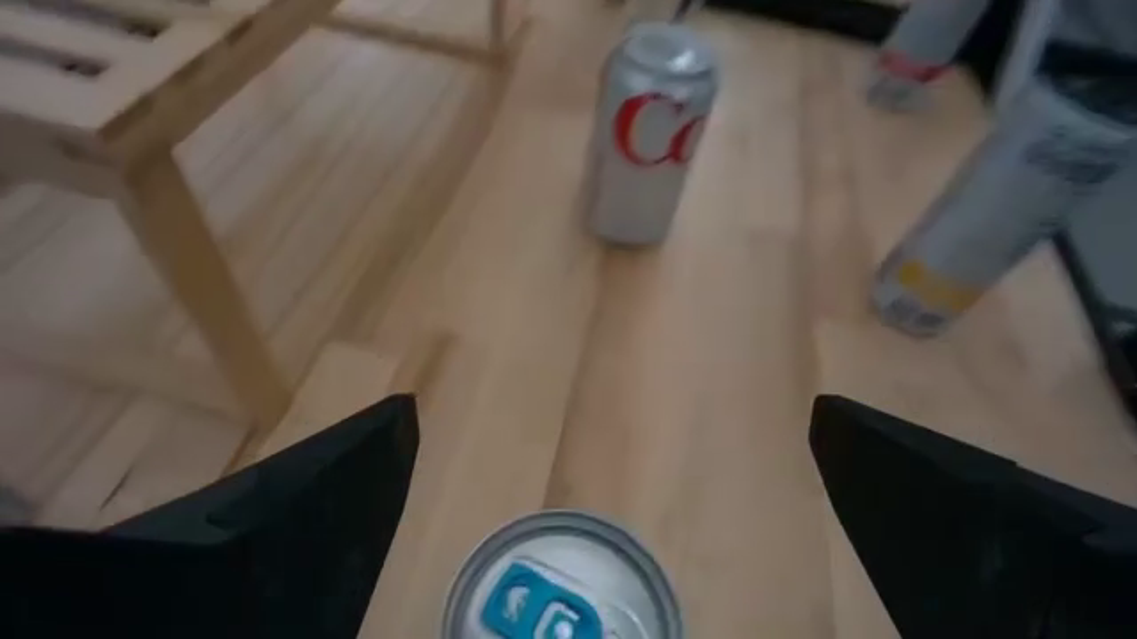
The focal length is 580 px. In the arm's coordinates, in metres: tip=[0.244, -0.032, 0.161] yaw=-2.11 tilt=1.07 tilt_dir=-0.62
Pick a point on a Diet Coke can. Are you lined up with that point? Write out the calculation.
Diet Coke can: at (661, 70)
Spot straight below the gripper: (590, 508)
Gap right in the image: about 0.041 m
Gap up in the image: about 0.233 m
Image right, in the arm's axes = (cos(yaw), sin(yaw)) = (cos(-2.11), sin(-2.11)) = (-0.513, -0.858)
Image up, in the arm's axes = (-sin(yaw), cos(yaw)) = (0.858, -0.513)
Move = gap right * image right + gap up * image up = 0.041 * (-0.513, -0.858) + 0.233 * (0.858, -0.513) = (0.179, -0.155) m
Goal = tip + move = (0.244, -0.032) + (0.179, -0.155) = (0.423, -0.187) m
Distance to move = sqrt(0.179^2 + (-0.155)^2) = 0.237 m
Lined up (within 0.02 m)? 0.237 >= 0.02, so no
